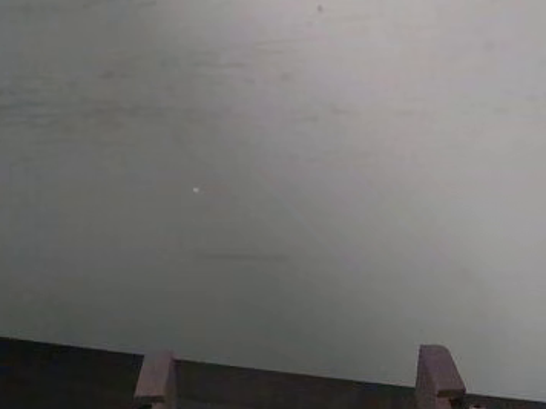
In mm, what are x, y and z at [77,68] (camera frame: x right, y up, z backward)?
(-249, 174, -749)

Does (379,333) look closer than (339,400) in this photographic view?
No

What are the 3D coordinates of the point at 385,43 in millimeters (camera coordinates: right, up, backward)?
(119, 170, -628)

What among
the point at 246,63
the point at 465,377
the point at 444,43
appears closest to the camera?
the point at 444,43

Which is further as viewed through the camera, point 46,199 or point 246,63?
point 46,199

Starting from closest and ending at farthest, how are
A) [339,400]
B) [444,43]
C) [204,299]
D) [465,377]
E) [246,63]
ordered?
[339,400] → [444,43] → [246,63] → [465,377] → [204,299]

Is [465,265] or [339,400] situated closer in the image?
[339,400]

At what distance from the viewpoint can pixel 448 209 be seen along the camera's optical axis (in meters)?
0.670

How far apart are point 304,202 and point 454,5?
275 mm

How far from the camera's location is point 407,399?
412 mm

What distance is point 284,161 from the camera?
707 mm

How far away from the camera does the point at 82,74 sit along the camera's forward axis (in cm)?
75.0

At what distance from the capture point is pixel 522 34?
587 millimetres

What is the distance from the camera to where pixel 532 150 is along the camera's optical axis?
2.045 feet

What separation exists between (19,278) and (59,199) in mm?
162

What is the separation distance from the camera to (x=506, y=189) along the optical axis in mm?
645

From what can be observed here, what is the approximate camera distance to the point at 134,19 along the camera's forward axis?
0.703 meters

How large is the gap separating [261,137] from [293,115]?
0.048 meters

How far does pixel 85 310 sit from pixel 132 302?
8.5 centimetres

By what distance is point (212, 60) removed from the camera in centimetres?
69.1

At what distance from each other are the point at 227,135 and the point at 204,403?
0.363 meters

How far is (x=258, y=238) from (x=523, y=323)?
1.035 feet

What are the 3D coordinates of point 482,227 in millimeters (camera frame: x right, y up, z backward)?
(226, -24, -666)
